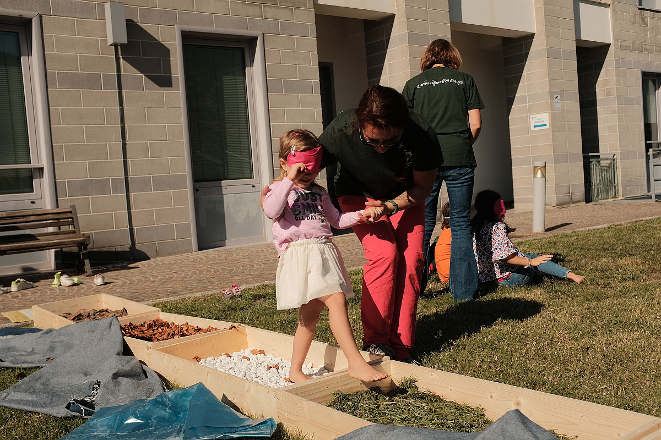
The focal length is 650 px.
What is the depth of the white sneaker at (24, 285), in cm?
792.2
